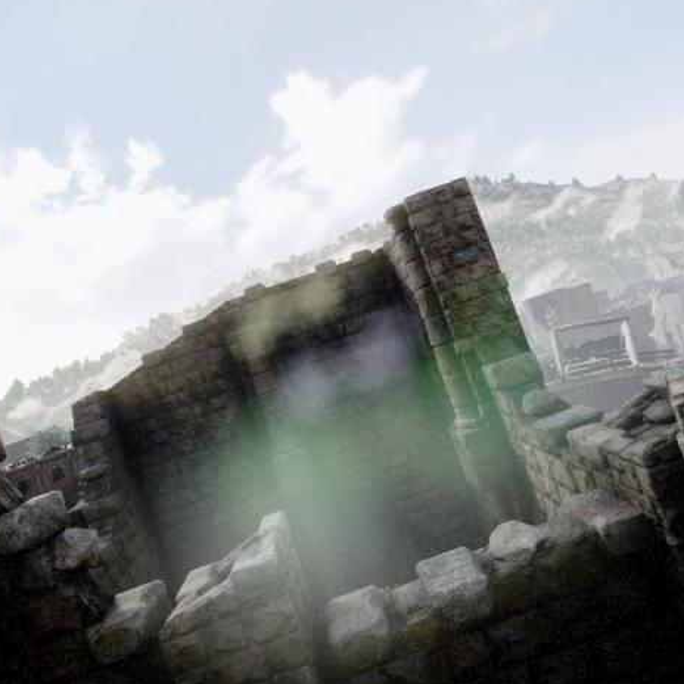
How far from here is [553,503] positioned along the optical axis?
8.24m

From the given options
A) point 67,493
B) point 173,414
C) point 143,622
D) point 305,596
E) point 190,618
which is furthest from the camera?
point 67,493

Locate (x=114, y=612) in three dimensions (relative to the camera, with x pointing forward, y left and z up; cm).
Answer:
(503, 248, -295)

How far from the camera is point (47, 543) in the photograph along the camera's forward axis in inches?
196

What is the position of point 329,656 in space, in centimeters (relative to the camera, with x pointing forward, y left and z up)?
(512, 14, -339)

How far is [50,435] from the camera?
5451 cm

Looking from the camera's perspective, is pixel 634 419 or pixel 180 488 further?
pixel 180 488

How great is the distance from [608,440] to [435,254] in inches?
198

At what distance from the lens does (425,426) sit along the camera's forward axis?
571 inches

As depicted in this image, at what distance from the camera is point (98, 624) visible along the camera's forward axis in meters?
4.85

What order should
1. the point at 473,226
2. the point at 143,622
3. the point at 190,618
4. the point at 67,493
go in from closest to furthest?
the point at 190,618
the point at 143,622
the point at 473,226
the point at 67,493

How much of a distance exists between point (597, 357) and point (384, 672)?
130 ft

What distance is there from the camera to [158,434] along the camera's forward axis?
14032 millimetres

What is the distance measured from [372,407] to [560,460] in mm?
7504

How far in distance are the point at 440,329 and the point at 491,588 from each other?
553 cm

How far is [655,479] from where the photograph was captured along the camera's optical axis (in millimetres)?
4740

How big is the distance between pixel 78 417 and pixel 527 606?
12137 millimetres

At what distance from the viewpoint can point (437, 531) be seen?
47.6 ft

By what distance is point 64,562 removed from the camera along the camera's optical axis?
4819mm

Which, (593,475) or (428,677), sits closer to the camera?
(428,677)

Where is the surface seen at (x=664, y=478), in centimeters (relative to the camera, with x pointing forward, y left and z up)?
(475, -308, -130)

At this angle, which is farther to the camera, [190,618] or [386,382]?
[386,382]

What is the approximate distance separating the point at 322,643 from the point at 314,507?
8642mm
